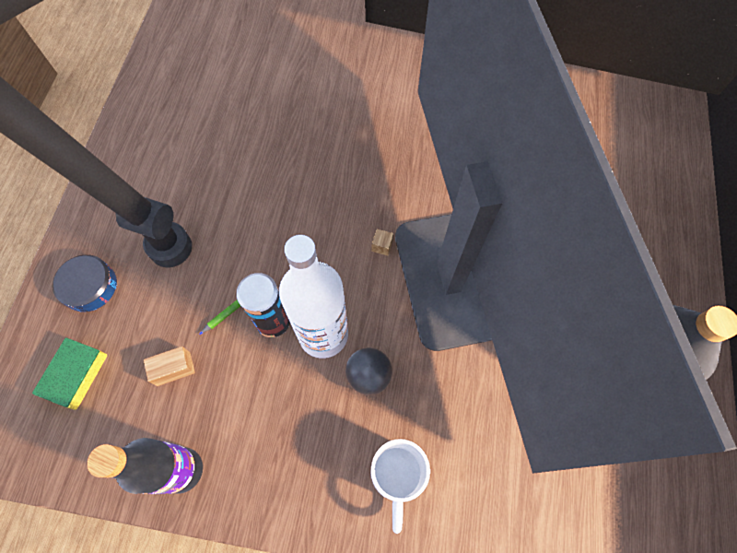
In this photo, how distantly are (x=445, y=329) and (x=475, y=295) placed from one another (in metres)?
0.074

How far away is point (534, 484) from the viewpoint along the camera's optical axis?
2.350 ft

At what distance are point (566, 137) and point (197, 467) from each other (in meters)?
0.604

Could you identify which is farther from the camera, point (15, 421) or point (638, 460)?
point (15, 421)

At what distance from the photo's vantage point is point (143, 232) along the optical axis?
2.415ft

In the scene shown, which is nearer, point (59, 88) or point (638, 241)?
point (638, 241)

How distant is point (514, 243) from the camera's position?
555 mm

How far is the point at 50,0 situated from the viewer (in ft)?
6.871

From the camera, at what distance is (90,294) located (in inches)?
30.86

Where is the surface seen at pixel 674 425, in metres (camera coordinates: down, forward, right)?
(0.095, 0.335, 0.196)

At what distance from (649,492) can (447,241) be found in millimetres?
439

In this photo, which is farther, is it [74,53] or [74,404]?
[74,53]

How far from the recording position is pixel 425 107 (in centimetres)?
82.9

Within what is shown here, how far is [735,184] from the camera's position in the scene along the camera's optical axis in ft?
2.760

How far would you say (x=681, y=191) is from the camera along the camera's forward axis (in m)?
0.895

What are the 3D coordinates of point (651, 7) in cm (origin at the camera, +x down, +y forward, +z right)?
(-35.8, 69.7, 37.8)

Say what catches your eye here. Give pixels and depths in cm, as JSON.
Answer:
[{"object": "mug", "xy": [400, 475], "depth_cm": 71.7}, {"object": "block", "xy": [381, 241], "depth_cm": 82.6}, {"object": "can", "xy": [263, 304], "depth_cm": 67.3}]

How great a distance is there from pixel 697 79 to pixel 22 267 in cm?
182.5
